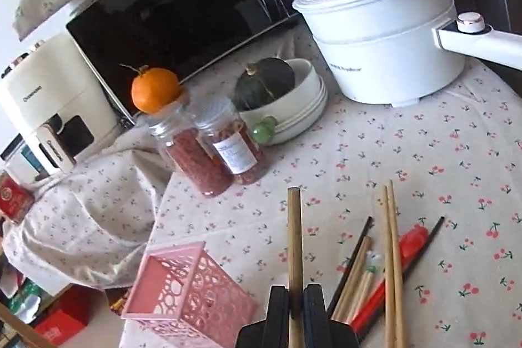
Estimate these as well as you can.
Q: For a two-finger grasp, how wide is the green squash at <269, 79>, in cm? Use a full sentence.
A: The green squash at <269, 79> has a width of 10.1 centimetres.
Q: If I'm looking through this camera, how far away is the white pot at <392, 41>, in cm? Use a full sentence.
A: From the lens, the white pot at <392, 41> is about 38.4 centimetres away.
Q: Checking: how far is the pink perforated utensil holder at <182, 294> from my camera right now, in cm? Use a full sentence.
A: Seen from the camera, the pink perforated utensil holder at <182, 294> lies at a depth of 25.4 centimetres.
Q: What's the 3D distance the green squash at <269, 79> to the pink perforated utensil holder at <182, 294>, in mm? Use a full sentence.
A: As the crow flies, the green squash at <269, 79> to the pink perforated utensil holder at <182, 294> is 356 millimetres.
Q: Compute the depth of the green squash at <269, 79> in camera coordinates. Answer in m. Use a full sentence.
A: The green squash at <269, 79> appears at a camera distance of 0.490 metres.
